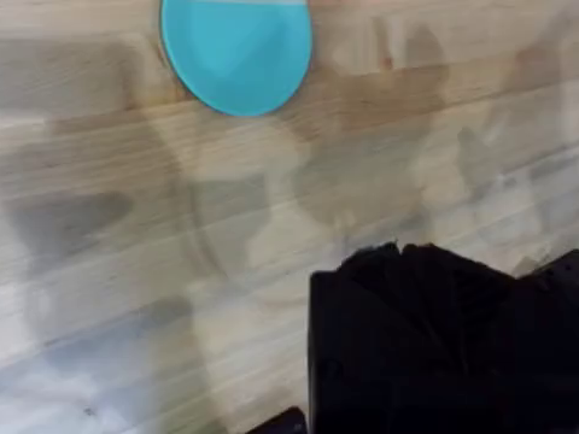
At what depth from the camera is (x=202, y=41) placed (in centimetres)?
30.6

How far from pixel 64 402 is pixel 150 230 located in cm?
13.2

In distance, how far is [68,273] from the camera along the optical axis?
0.294 meters

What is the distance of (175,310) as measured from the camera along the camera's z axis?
0.337 metres

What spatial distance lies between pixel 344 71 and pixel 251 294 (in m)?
0.205

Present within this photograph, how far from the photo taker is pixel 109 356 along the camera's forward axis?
31.8 cm

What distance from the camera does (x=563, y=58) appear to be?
533 millimetres

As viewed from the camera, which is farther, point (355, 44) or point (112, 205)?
point (355, 44)

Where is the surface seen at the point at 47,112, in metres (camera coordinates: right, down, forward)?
(-0.147, -0.063, 0.271)

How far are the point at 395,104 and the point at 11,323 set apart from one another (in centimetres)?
34.9

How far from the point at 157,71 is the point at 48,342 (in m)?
0.195

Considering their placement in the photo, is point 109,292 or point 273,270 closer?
point 109,292

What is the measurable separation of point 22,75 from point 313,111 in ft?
0.672

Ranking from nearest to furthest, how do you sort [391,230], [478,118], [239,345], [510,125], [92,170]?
[92,170]
[239,345]
[391,230]
[478,118]
[510,125]

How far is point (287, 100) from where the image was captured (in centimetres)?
35.2

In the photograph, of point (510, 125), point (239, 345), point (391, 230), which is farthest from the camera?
point (510, 125)

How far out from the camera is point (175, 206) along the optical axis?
1.057 feet

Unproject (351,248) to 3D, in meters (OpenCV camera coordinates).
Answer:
(0.059, 0.031, 0.417)

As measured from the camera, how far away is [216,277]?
13.78 inches

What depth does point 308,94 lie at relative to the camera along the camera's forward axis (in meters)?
0.361

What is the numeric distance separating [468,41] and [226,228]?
313 millimetres

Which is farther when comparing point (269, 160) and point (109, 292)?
point (269, 160)

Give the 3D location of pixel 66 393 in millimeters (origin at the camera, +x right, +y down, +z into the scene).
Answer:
(-154, 123, 307)
